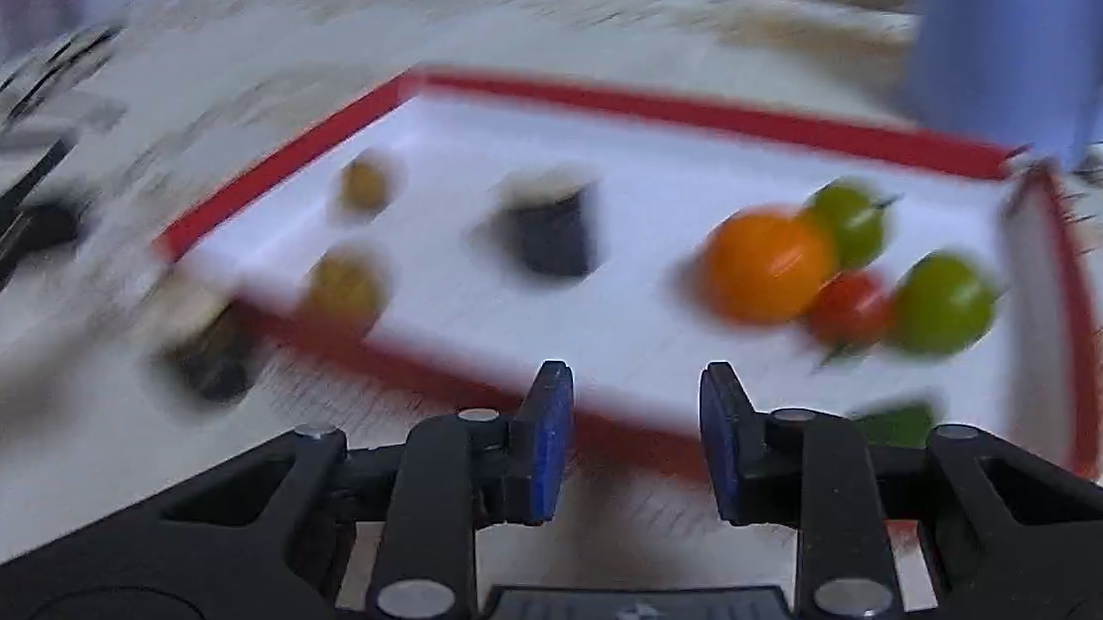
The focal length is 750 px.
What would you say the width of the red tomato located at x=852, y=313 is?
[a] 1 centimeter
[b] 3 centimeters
b

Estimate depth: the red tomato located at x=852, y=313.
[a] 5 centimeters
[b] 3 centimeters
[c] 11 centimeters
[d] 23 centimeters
d

